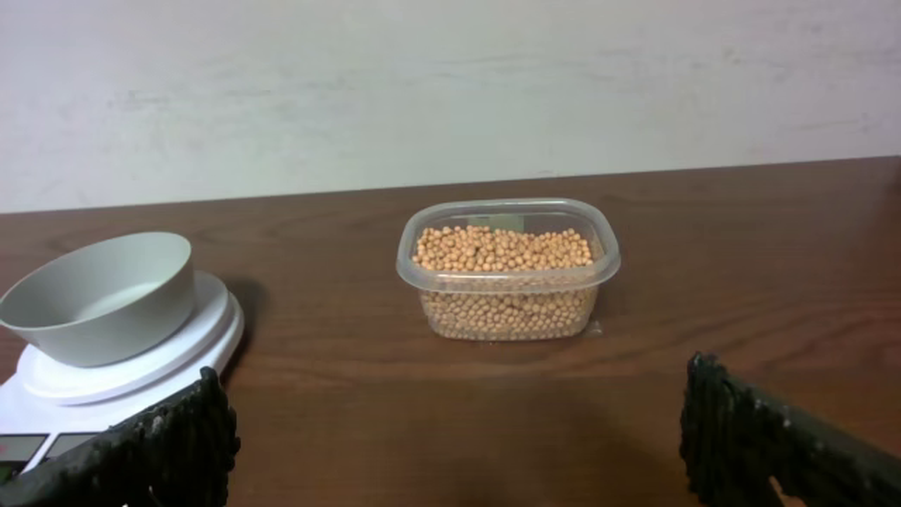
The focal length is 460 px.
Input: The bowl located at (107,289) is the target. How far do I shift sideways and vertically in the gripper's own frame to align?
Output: 0.277 metres left, 0.110 metres down
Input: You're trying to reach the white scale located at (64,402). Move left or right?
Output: left
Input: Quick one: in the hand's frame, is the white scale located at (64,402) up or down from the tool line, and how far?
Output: 0.141 metres down
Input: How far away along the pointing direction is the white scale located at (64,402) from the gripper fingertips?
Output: 0.154 metres
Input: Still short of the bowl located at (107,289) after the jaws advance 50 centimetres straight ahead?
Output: nope
